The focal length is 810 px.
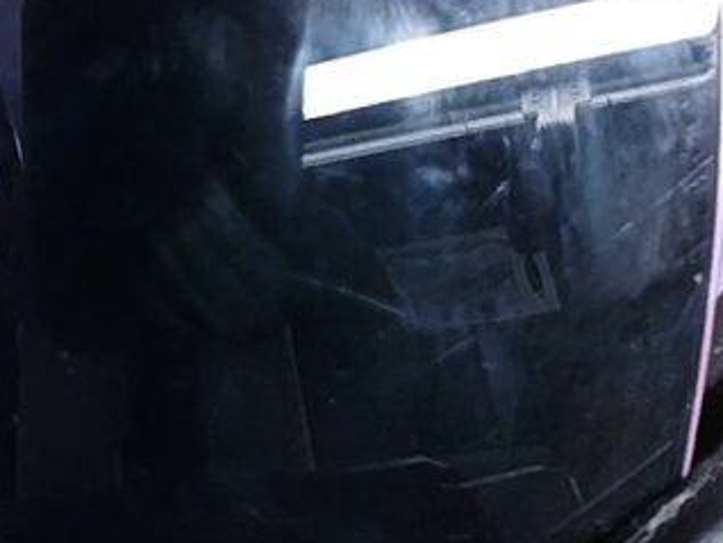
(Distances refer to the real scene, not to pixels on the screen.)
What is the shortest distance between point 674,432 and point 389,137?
3.4 cm

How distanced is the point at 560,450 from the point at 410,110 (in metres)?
0.028

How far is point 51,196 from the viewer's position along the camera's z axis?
0.046 metres

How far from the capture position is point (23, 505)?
50 mm

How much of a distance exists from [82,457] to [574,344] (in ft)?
0.116

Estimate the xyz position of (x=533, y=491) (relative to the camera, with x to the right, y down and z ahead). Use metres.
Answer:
(0.013, 0.017, 0.059)

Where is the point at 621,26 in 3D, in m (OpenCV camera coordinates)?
(0.019, -0.017, 0.054)

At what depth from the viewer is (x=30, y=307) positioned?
0.047m

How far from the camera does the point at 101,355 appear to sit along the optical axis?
0.161 feet

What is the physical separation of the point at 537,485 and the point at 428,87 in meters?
0.031

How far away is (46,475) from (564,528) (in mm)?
39

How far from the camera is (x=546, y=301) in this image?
56 mm

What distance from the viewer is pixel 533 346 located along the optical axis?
0.057m

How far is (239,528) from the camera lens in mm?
54

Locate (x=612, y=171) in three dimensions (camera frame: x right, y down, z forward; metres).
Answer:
(0.018, -0.007, 0.056)

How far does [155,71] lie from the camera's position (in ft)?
0.152

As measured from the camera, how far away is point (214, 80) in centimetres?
4.7
